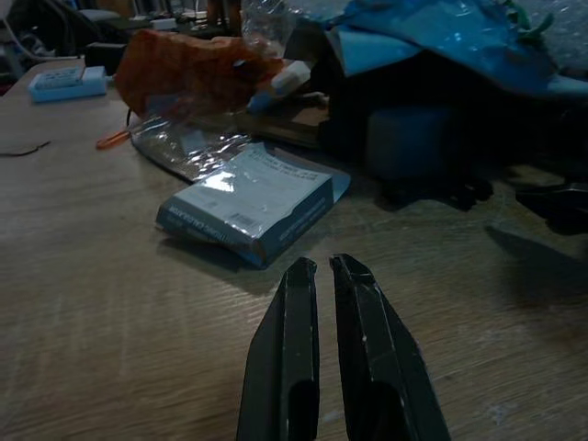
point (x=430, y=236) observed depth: 22.4 centimetres
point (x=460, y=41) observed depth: 20.8 centimetres
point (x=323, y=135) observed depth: 29.6 centimetres
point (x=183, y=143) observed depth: 32.2 centimetres
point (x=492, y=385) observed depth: 14.7 centimetres
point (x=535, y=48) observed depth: 21.9 centimetres
